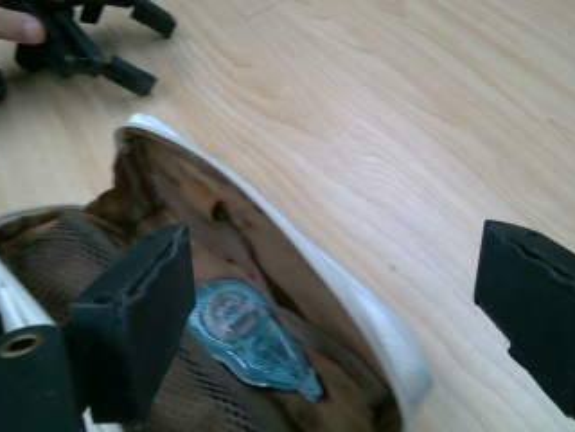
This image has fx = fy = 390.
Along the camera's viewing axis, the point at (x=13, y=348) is 63 millimetres out.
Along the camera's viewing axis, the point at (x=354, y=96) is 336 millimetres out.
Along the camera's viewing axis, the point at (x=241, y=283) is 234 millimetres out.
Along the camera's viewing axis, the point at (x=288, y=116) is 332 millimetres out.
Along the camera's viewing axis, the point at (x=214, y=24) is 408 millimetres out.
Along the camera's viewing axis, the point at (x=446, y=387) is 218 millimetres out.
